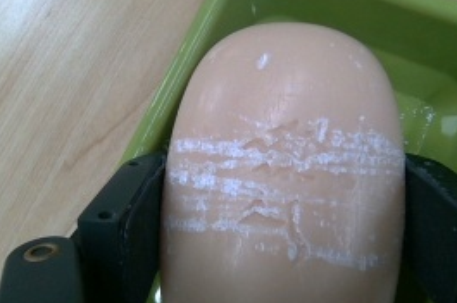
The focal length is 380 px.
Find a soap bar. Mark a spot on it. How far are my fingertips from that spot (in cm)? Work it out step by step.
Where the fingertips would meet: pixel (273, 180), depth ≈ 11.2 cm
Soap bar: pixel (283, 204), depth ≈ 7.5 cm
Ahead = object depth − fingertip depth = 7.5 − 11.2 = -3.7 cm
Right of the fingertips ≈ -0.1 cm
Down from the fingertips ≈ 0.4 cm
Distance = √(ahead² + right² + down²) = √((-3.7)² + (-0.1)² + 0.4²) = 3.7 cm
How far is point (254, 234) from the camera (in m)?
0.074
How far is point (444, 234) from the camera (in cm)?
7.3
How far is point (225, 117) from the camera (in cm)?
8.1
